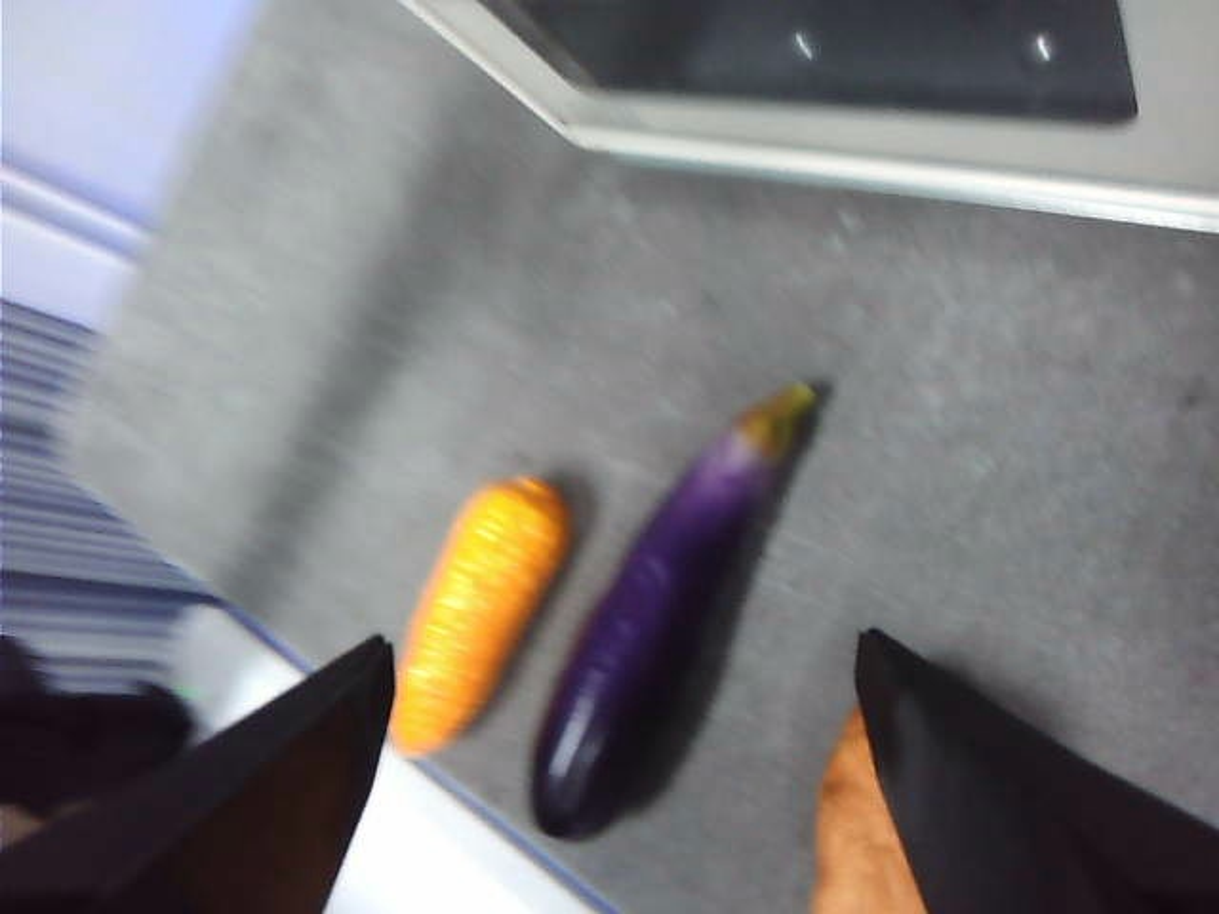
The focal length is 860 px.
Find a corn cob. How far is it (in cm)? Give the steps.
Position in the image: (479, 600)
Edge pixels: (403, 753), (539, 480)
Size in pixels = √((539 − 403)² + (753 − 480)²) = 305 px
Physical size ≈ 13.7 cm
Distance from the camera = focal length × physical size ÷ size in pixels = 860 × 13.7 ÷ 305 = 38.6 cm
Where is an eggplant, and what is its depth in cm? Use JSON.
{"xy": [658, 593], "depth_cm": 32.5}
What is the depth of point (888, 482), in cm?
32.7
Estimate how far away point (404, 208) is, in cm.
53.3
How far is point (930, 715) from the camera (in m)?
0.096
